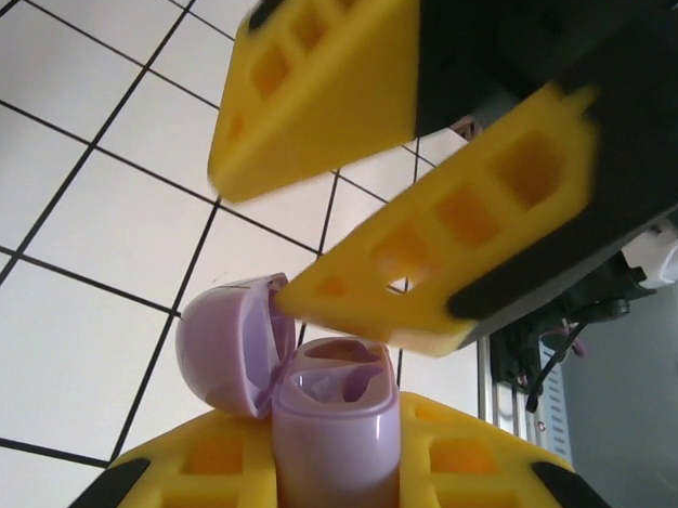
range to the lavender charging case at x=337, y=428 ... 59 mm
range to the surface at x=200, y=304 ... 71 mm
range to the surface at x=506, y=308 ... 65 mm
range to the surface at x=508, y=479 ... 61 mm
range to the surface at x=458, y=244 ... 70 mm
